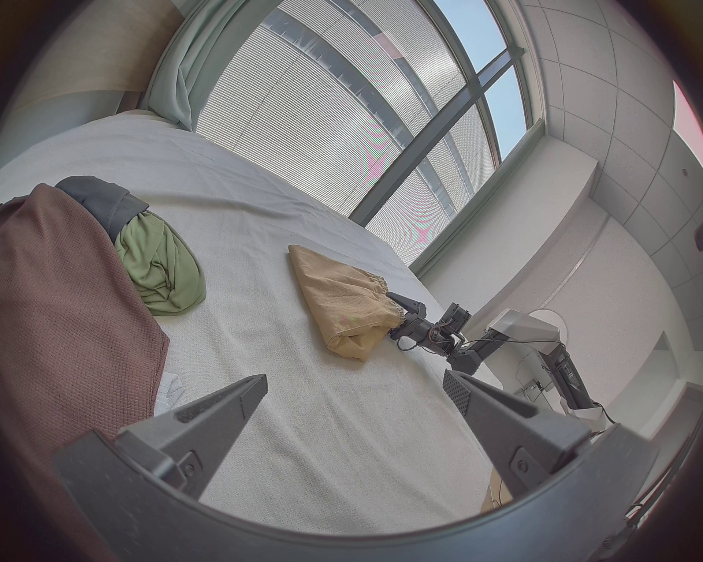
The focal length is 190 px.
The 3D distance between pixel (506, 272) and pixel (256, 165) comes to 231 cm.
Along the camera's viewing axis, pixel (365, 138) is 110 cm out.
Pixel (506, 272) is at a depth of 163 cm.
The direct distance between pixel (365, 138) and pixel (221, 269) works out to 130 cm.
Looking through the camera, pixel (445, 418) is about 32 cm away.
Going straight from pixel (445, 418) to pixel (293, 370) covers 35 cm.
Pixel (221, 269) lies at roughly 25 cm from the camera.
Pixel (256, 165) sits 83 cm from the camera.
